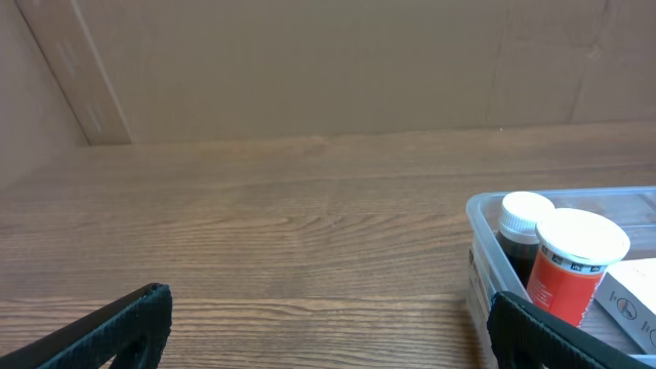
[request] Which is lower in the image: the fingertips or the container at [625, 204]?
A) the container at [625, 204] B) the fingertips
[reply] B
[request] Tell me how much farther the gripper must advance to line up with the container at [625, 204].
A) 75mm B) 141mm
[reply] B
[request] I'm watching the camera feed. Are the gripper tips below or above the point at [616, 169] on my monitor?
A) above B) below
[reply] B
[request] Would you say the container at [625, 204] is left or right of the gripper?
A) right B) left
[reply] A
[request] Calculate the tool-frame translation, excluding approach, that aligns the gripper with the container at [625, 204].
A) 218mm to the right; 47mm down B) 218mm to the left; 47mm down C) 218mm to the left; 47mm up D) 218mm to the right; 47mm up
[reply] A
